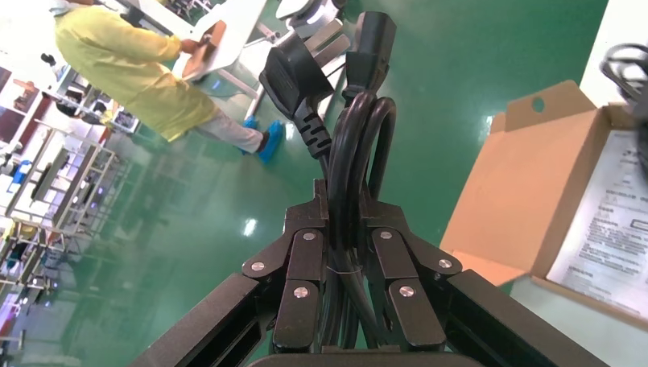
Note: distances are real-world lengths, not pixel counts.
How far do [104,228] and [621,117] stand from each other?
4.41 metres

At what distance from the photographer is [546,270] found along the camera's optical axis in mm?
460

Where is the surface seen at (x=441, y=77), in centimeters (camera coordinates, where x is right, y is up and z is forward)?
(55.2, 49.8, 165.9)

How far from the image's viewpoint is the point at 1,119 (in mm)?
4471

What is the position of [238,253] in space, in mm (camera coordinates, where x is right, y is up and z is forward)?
(-528, -432, 2152)

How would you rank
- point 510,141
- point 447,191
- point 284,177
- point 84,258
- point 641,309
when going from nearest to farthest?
1. point 641,309
2. point 510,141
3. point 447,191
4. point 284,177
5. point 84,258

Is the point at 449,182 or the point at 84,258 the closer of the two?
the point at 449,182

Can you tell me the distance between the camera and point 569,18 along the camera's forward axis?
1.37 m

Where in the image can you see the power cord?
(354, 152)

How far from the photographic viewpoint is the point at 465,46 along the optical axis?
1.64 meters

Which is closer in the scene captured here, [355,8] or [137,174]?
[355,8]

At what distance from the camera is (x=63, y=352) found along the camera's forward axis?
3.17 m

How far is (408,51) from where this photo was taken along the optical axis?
186.2 cm

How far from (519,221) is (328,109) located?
1.72 meters

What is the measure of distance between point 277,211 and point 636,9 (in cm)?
177.3

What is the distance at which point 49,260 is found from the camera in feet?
14.73

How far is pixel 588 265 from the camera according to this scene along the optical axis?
1.427ft

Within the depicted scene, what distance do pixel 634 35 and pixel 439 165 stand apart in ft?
3.30
